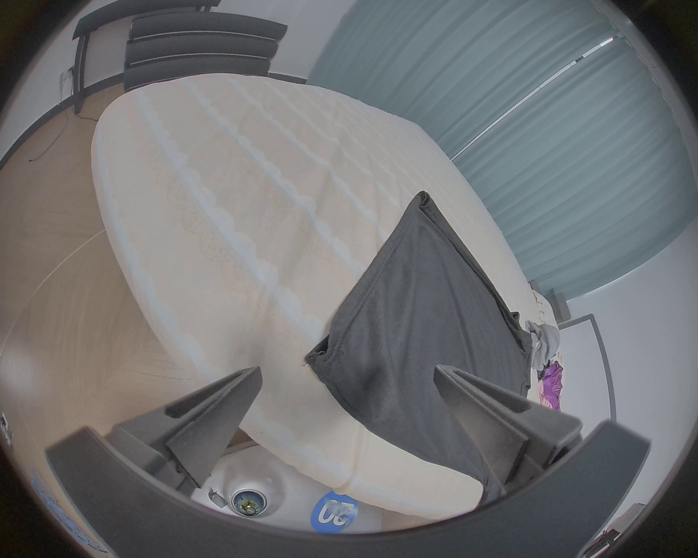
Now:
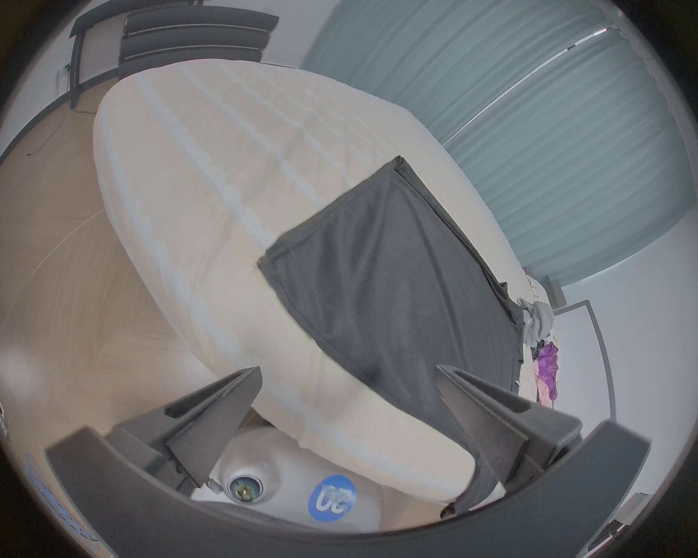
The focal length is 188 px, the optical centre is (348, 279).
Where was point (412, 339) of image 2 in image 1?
[441, 397]
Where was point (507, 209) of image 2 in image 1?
[514, 224]
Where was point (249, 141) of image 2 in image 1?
[276, 193]
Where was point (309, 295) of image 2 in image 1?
[358, 382]
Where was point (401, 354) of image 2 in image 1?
[432, 415]
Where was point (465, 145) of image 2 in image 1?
[473, 159]
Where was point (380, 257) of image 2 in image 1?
[415, 323]
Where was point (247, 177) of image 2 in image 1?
[280, 246]
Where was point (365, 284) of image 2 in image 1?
[404, 356]
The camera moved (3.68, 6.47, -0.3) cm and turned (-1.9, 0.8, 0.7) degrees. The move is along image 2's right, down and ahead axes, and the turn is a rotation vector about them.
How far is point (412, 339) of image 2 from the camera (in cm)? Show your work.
In image 1: (441, 397)
Lens distortion: too large to triangulate
Estimated depth ≈ 18.9 cm
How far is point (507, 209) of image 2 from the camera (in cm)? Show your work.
In image 1: (514, 224)
Lens distortion: too large to triangulate
Estimated depth ≈ 119.9 cm
